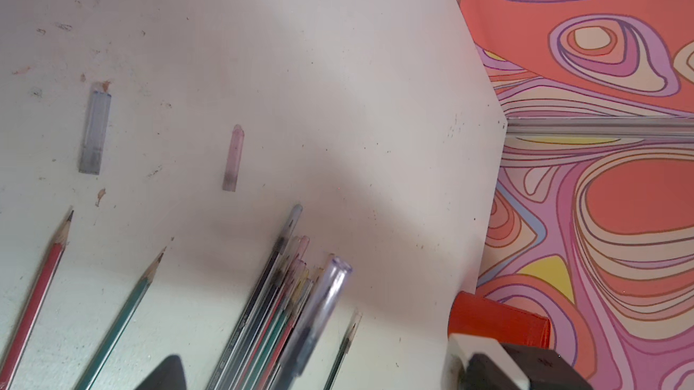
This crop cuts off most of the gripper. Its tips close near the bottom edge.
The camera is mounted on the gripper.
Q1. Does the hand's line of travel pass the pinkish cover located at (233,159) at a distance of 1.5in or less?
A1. no

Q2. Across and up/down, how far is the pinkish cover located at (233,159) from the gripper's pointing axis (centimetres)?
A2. Move the gripper 7.4cm to the left and 3.4cm down.

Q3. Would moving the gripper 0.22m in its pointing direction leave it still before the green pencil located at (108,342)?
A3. no

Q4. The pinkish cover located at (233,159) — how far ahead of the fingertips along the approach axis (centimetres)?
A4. The pinkish cover located at (233,159): 20.4cm.

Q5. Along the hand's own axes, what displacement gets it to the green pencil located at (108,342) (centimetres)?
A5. Using the gripper's own axes, the move from the fingertips to the green pencil located at (108,342) is 13.9cm to the left, 10.6cm down and 9.7cm forward.

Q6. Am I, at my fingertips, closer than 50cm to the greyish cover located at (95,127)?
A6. yes

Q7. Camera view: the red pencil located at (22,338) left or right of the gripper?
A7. Left for the red pencil located at (22,338).

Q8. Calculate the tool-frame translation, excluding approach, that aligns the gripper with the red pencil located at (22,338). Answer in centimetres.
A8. To line the gripper up with the red pencil located at (22,338) in its own frame, it should move 16.6cm to the left and 7.5cm down.

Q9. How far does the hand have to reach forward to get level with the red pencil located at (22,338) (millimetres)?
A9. I'd say 74mm.

